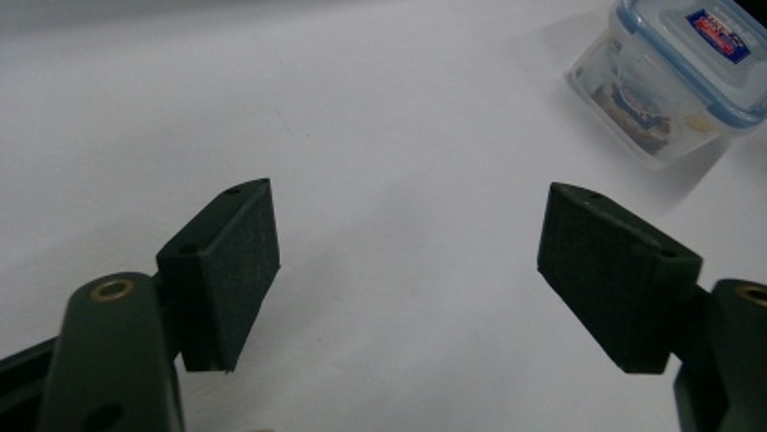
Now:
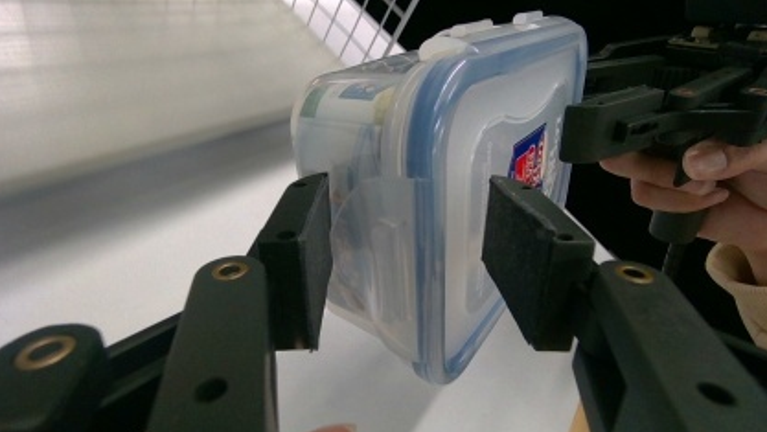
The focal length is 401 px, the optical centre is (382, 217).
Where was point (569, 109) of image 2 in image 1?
moved
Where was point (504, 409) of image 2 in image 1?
[727, 244]
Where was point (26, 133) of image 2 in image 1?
out of view
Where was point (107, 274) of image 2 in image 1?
[330, 25]
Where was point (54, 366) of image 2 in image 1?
on the gripper
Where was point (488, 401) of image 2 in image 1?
[708, 232]
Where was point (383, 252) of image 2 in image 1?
out of view
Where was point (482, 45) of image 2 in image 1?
out of view
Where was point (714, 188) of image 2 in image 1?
out of view
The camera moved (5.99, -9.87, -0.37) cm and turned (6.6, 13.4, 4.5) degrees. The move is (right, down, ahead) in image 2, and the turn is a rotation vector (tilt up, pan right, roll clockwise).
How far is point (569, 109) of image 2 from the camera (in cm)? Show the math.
Same point in image 1: it moved, so can't triangulate
Depth ≈ 15.2 cm
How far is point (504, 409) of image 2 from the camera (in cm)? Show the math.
Same point in image 1: (727, 244)
Lens distortion: small
Corrected for the turn = (727, 244) rotated by (-6.6, -13.4, -4.5) degrees = (594, 263)
Parallax in y = 263 - 409 = -146 px
Pixels from centre = 263 - 217 = 46 px
Depth = (focal length · move down - pixels from centre · move ahead) / parallax = (401 · (-9.87) - 46 · (-0.37)) / (-146) = (-3957.87 - (-17.02)) / (-146) = -3940.85 / (-146) = 27.0 cm
